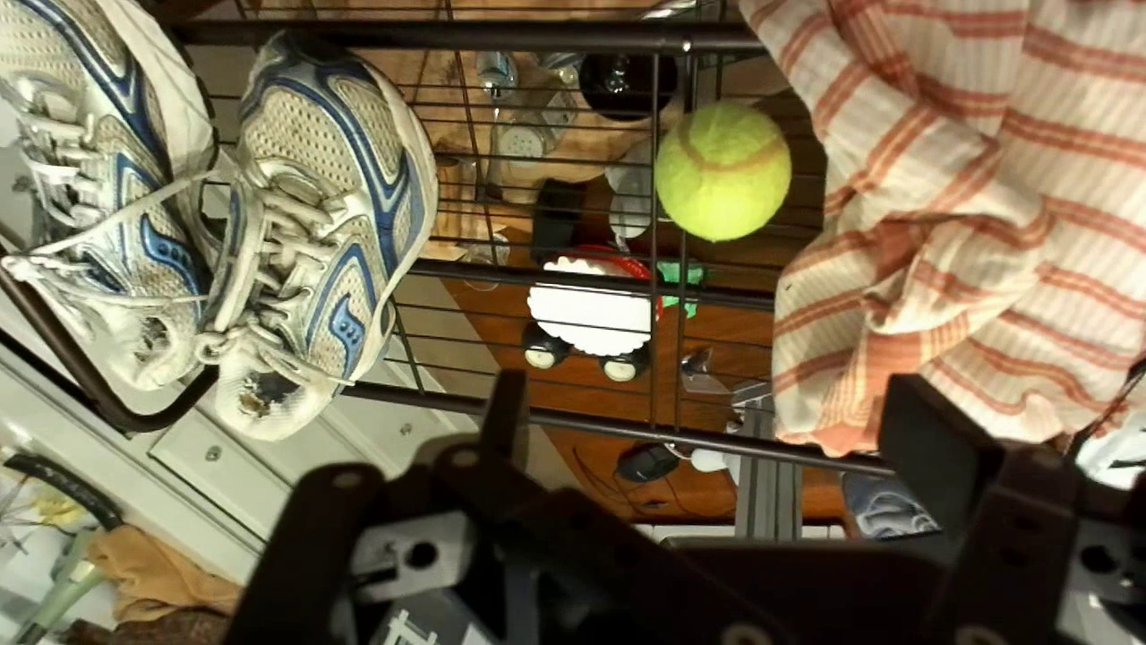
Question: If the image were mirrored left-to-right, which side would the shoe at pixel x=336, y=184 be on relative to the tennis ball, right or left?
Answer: right

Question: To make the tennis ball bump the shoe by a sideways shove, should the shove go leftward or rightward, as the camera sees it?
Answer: leftward

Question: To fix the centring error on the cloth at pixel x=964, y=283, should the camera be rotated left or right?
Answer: right

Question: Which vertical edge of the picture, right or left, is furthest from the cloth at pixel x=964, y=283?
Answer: left

